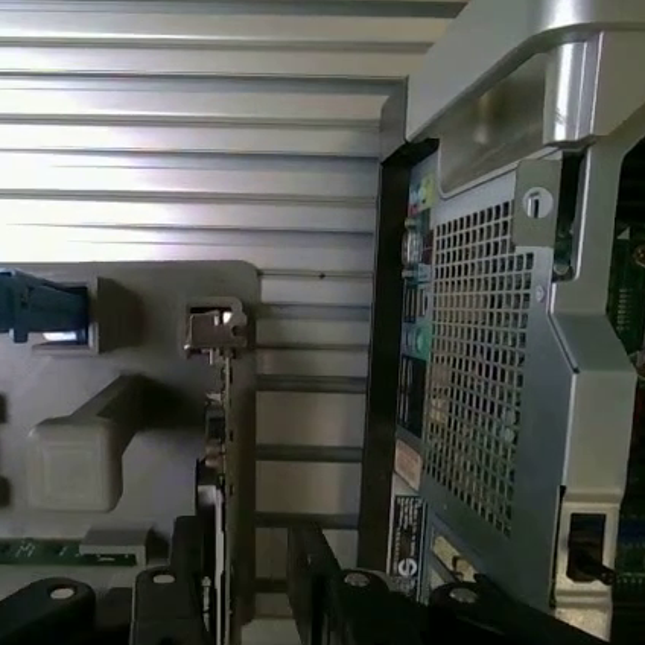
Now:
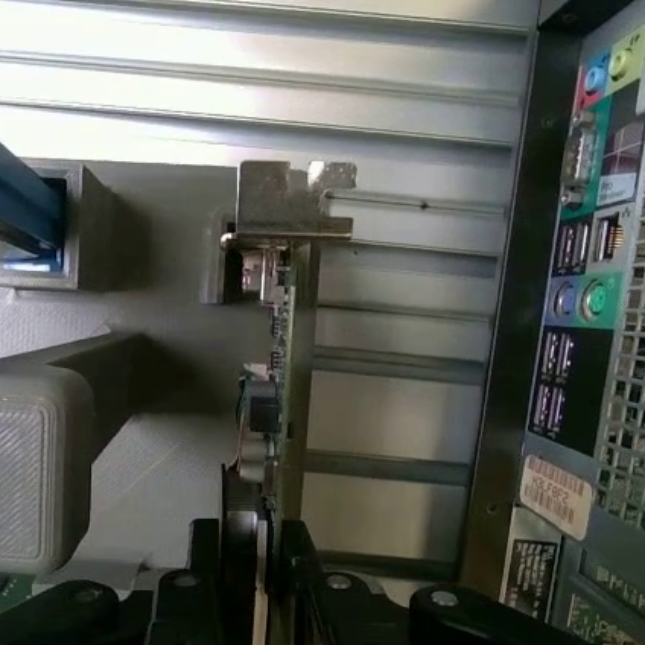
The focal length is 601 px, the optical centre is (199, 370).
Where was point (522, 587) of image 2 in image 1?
[403, 527]
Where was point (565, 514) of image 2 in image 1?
[411, 476]
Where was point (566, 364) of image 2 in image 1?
[410, 380]
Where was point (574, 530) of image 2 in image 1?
[415, 485]
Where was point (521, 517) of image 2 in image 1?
[397, 481]
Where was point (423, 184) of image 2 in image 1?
[319, 261]
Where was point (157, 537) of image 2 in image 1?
[155, 511]
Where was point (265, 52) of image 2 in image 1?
[208, 181]
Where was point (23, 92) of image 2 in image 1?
[48, 217]
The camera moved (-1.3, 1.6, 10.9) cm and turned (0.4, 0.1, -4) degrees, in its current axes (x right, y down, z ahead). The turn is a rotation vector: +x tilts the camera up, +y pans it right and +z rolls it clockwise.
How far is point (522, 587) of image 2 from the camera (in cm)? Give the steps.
Same point in image 1: (403, 527)
Lens distortion: small
Without the rotation = (403, 527) rotated by (-0.4, -0.1, 4) degrees = (391, 545)
Shift in x = 391 − 522 = -131 px
Pixels from centre = 391 − 199 = 192 px
Depth = (focal length × move right − pixels from centre × move ahead) / shift = (601 × (-1.3) − 192 × 10.9) / (-131) = (-781.3 − 2092.8) / (-131) = -2874.1 / (-131) = 21.9 cm
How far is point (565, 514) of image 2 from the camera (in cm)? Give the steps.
Same point in image 1: (411, 476)
Lens distortion: small
Without the rotation = (411, 476) rotated by (-0.4, -0.1, 4) degrees = (402, 495)
Shift in x = 402 − 565 = -163 px
Pixels from centre = 402 − 199 = 203 px
Depth = (focal length × move right − pixels from centre × move ahead) / shift = (601 × (-1.3) − 203 × 10.9) / (-163) = (-781.3 − 2212.7) / (-163) = -2994 / (-163) = 18.4 cm
